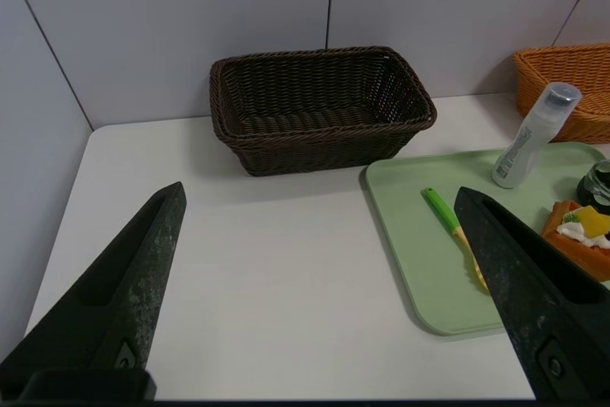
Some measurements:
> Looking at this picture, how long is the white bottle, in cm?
15.1
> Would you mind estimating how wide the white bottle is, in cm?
3.6
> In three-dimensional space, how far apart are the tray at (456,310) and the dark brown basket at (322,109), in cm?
38.2
